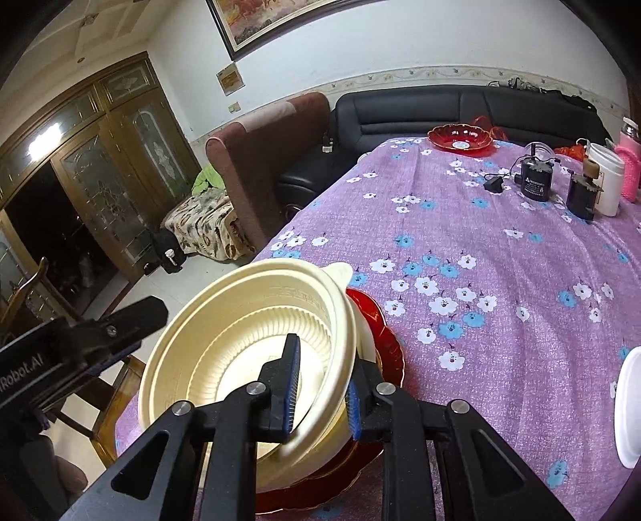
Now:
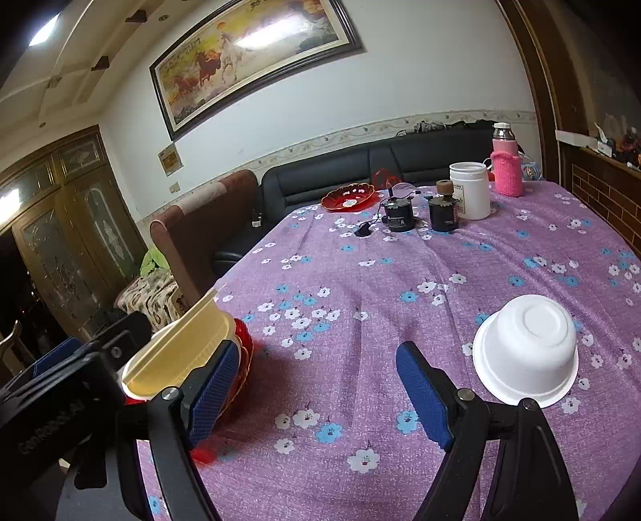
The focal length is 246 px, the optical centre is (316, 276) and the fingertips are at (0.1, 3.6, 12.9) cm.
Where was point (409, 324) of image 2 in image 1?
[572, 340]
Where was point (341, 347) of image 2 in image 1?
[506, 361]
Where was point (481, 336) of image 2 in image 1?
[623, 377]
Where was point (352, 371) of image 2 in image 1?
[517, 401]
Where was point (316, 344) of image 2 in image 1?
[469, 347]
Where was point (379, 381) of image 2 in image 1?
[542, 419]
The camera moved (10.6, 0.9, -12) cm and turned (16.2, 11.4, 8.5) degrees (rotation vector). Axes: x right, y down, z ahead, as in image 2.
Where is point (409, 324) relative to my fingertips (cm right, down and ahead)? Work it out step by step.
Same point in image 1: (572, 340)
Lens distortion: too large to triangulate
Depth by eye ≈ 27.0 cm
Right of the camera ≈ 10.8 cm
Down from the camera ≈ 5.6 cm
Offset = (right, down, depth) − fingertips = (10.8, 5.6, 27.0) − (0.1, 3.6, 12.9) = (10.7, 2.0, 14.1) cm
Between the fingers? no
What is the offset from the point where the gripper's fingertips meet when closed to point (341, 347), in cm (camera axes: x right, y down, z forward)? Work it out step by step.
Same point in image 1: (506, 361)
Lens distortion: too large to triangulate
Depth by eye ≈ 27.5 cm
Right of the camera ≈ 2.9 cm
Down from the camera ≈ 8.2 cm
Offset = (right, down, depth) − fingertips = (2.9, 8.2, 27.5) − (0.1, 3.6, 12.9) = (2.8, 4.6, 14.6) cm
Between the fingers? no
